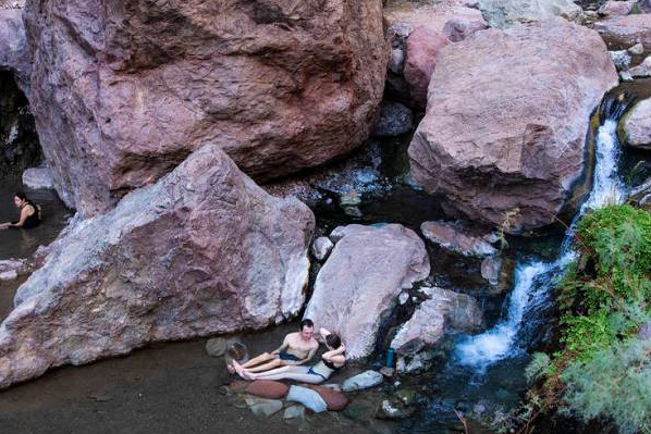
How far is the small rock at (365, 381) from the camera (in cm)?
629.7
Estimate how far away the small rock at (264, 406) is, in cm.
602.3
